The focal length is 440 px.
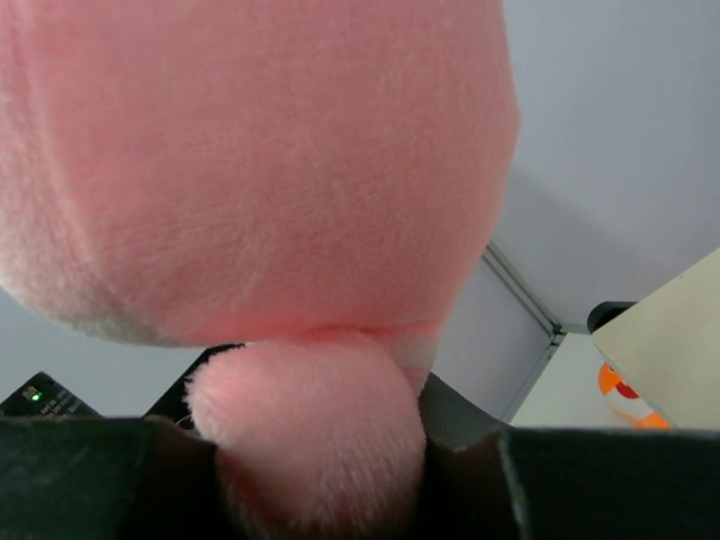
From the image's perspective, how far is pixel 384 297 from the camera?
7.5cm

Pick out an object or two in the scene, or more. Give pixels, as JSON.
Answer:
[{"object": "pink limb", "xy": [316, 440]}]

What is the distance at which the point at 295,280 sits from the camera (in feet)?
0.225

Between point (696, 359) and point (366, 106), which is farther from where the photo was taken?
point (696, 359)

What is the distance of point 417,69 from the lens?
6.7 centimetres

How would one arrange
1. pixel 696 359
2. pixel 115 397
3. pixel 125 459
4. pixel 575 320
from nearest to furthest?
1. pixel 125 459
2. pixel 696 359
3. pixel 115 397
4. pixel 575 320

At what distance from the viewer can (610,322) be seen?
0.782 feet

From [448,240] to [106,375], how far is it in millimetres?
722

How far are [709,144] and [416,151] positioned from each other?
548mm

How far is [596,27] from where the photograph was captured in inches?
17.76

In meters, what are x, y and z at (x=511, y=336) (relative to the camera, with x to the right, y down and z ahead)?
(0.322, 0.135, 0.937)

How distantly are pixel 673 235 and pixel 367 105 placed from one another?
665 mm

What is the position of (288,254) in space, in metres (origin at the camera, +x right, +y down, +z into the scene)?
(-0.011, -0.003, 0.067)

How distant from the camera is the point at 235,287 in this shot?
0.066 meters

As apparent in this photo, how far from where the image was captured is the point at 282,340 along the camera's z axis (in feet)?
0.225

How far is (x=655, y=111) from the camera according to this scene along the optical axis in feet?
1.559

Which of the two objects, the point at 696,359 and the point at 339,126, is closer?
the point at 339,126

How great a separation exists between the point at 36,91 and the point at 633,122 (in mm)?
588
